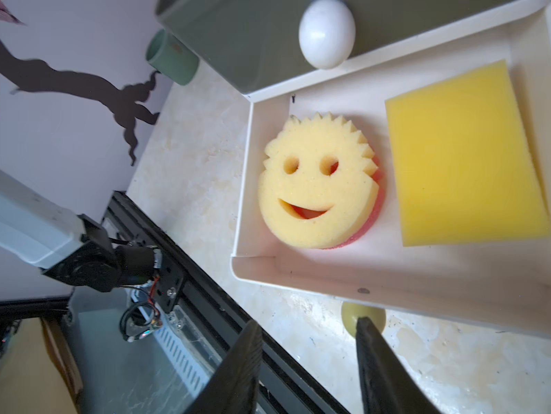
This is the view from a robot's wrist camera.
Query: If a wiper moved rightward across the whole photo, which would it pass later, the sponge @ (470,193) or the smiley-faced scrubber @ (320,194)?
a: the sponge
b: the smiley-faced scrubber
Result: a
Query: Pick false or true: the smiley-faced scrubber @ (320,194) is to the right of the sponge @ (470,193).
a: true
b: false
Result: b
